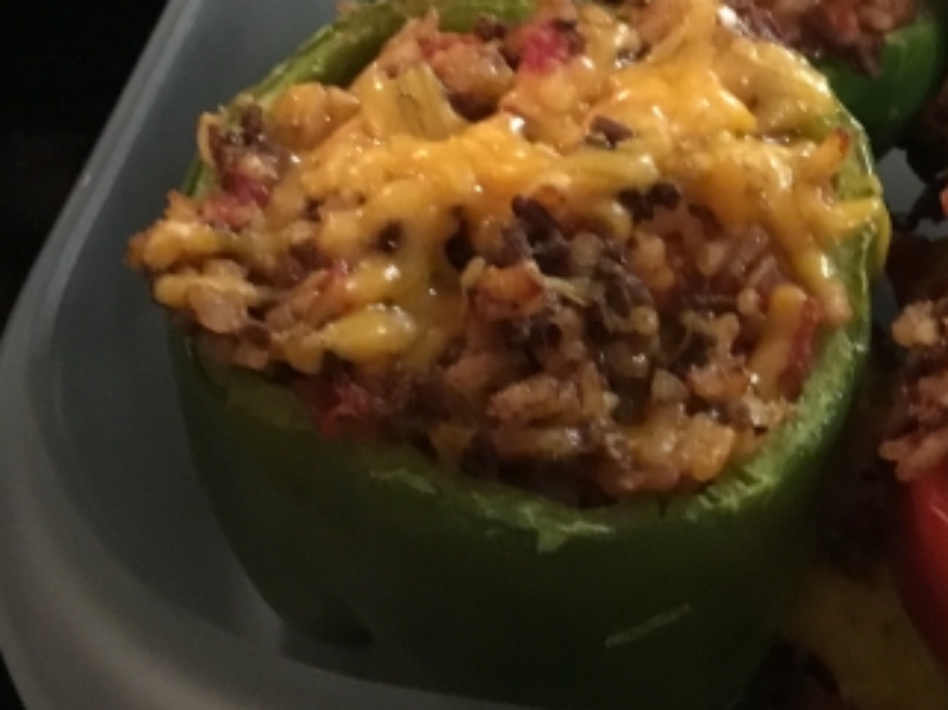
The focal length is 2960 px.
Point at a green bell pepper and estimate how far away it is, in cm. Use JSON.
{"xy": [513, 543], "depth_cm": 36.6}
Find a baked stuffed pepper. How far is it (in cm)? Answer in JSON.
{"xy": [525, 337], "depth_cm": 36.4}
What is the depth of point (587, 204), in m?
0.37
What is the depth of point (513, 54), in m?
0.40
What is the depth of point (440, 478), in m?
0.37
